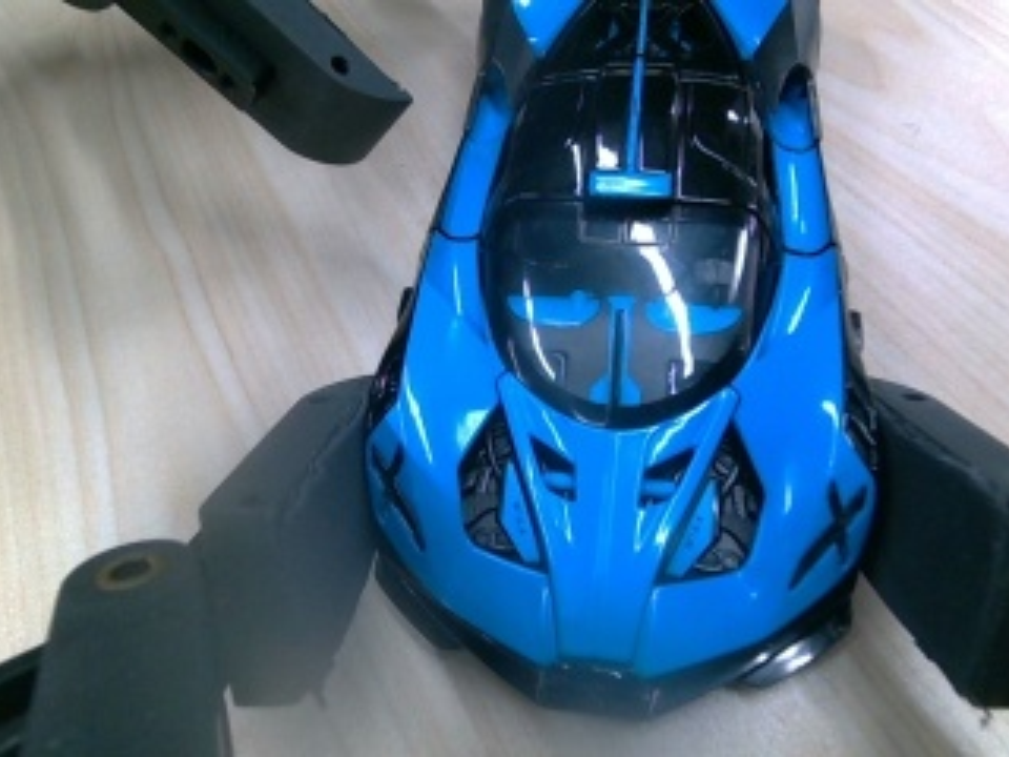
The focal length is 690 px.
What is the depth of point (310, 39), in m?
0.10
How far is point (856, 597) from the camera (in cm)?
9.3
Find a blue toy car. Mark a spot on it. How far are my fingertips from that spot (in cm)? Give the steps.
Where the fingertips would meet: at (598, 417), depth ~ 11.2 cm
Blue toy car: at (622, 443), depth ~ 7.6 cm
Ahead = object depth - fingertip depth = 7.6 - 11.2 = -3.6 cm
Right of the fingertips ~ 0.0 cm
Down from the fingertips ~ 0.1 cm
Distance = sqrt(ahead**2 + right**2 + down**2) = sqrt((-3.6)**2 + 0.0**2 + 0.1**2) = 3.6 cm
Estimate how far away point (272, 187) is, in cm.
15.6
